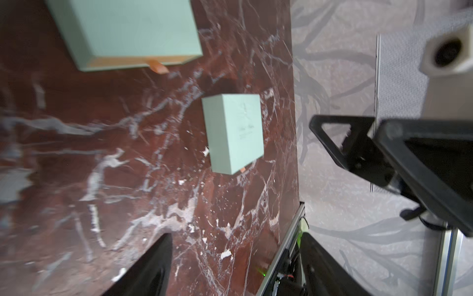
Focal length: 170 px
How far is it, along the gripper's heading, from the fingertips to the box at pixel (232,112)?
(A) 27.6 cm
(B) 14.0 cm
B
The box at pixel (232,112): how far above or below the gripper axis, as the wrist camera sees it?
(A) up by 3.1 cm
(B) down by 3.1 cm
A
